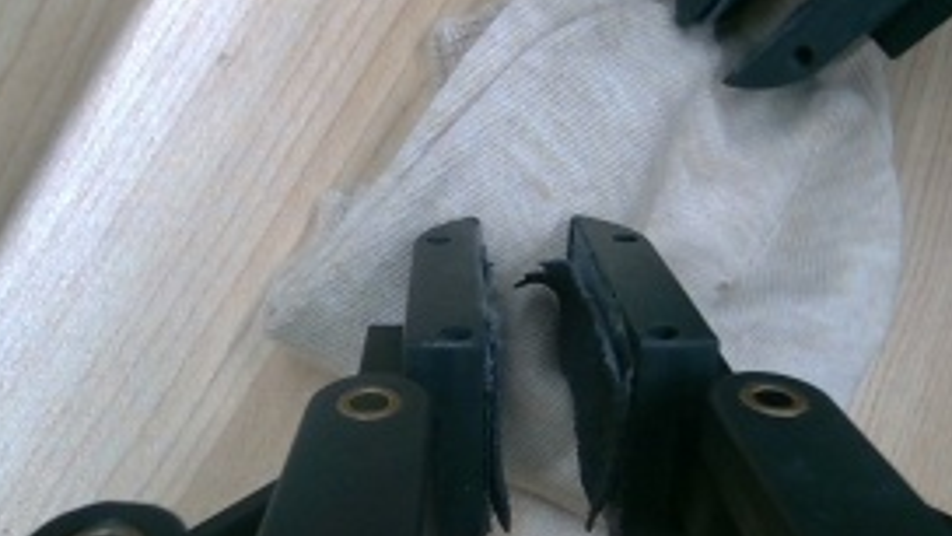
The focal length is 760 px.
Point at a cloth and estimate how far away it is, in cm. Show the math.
Position in the image: (586, 120)
Endpoints: (437, 95), (867, 364)
Span in the image = sqrt((867 - 437)**2 + (364 - 95)**2) = 507 px
Real span ~ 7.8 cm
Distance from the camera = focal length * real span / span in the image = 760 * 7.8 / 507 = 11.7 cm
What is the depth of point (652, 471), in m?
0.08
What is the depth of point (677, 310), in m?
0.08
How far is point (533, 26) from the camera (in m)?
0.11
